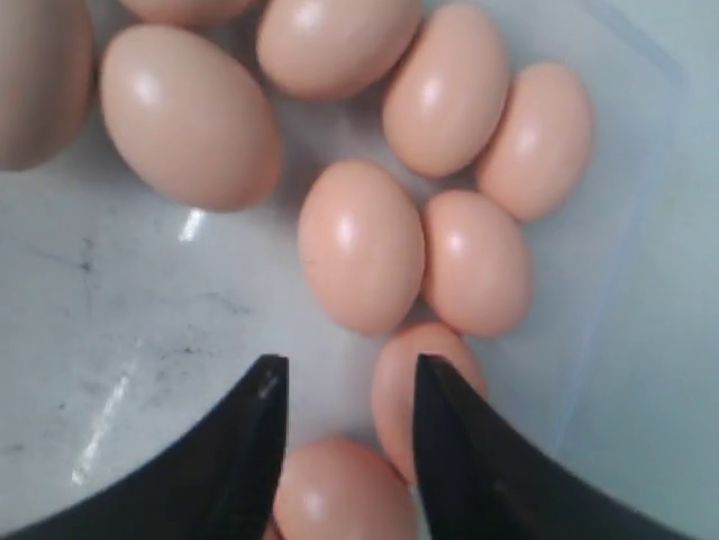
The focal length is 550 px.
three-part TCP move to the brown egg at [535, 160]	64 millimetres right; 32 millimetres up; 90 millimetres forward
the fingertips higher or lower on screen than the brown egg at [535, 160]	lower
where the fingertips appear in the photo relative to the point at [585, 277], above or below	below
